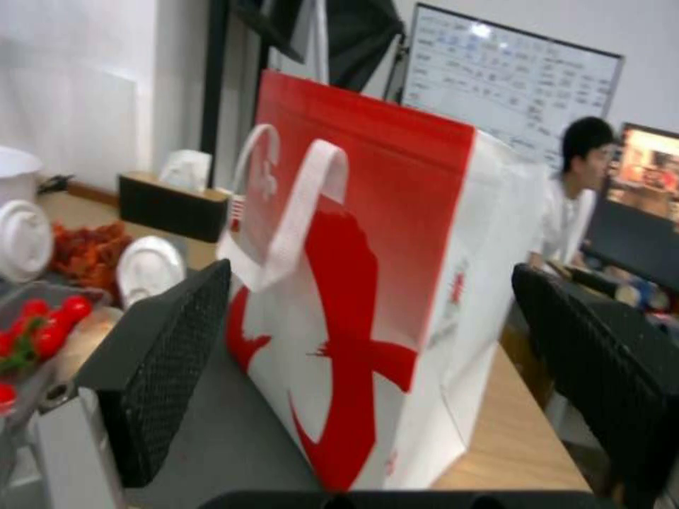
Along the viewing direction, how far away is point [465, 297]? 270 millimetres
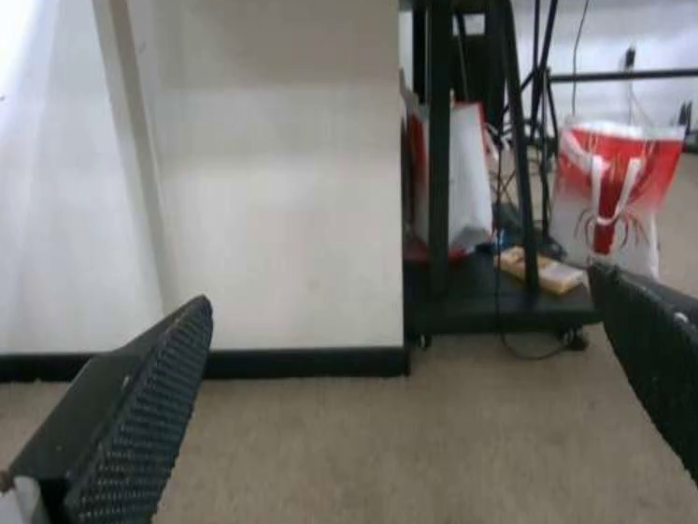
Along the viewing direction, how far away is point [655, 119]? 2683 millimetres
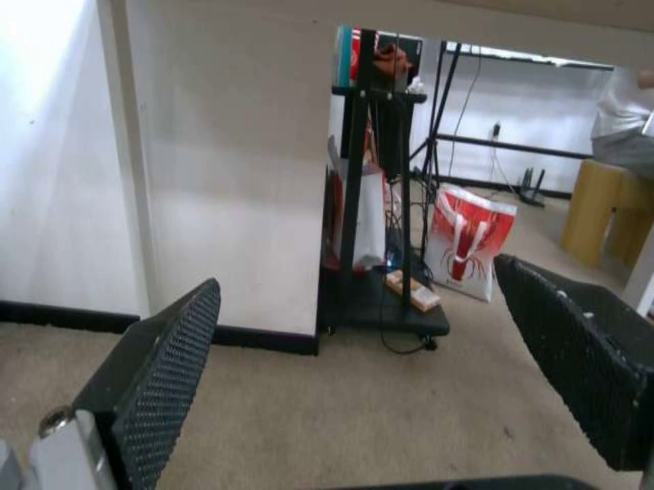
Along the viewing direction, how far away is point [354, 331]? 1081 millimetres
